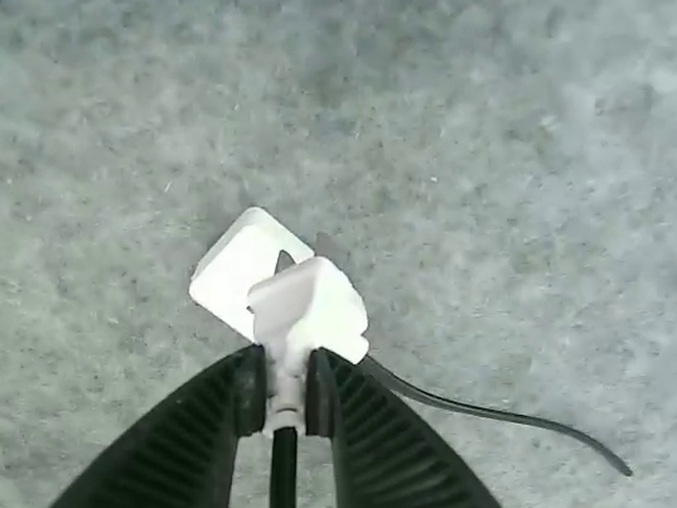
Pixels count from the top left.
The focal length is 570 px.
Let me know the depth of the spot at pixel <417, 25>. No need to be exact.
15 centimetres

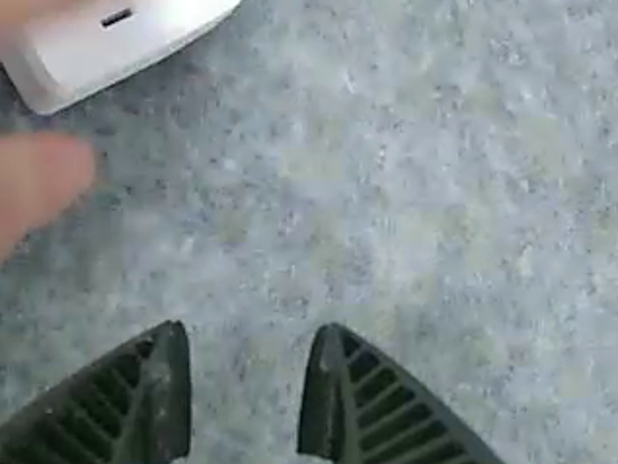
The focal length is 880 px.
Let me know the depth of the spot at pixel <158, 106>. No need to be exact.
19 centimetres

